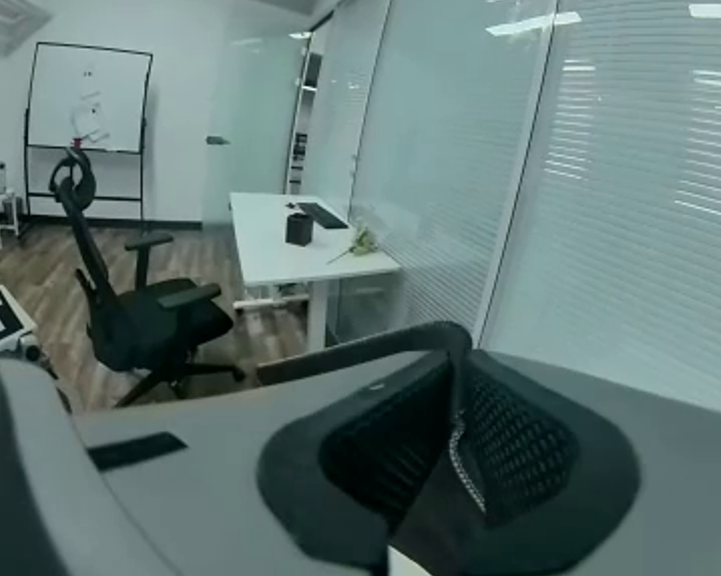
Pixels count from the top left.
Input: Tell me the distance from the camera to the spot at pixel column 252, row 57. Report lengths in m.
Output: 3.00 m
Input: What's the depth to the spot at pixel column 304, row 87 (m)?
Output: 3.30 m
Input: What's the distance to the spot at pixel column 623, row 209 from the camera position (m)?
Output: 0.48 m
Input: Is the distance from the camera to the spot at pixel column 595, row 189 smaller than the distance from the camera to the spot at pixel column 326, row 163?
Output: yes
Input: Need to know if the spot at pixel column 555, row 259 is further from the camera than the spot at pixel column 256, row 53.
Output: no
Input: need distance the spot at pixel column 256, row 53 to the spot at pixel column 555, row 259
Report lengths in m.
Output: 3.93 m
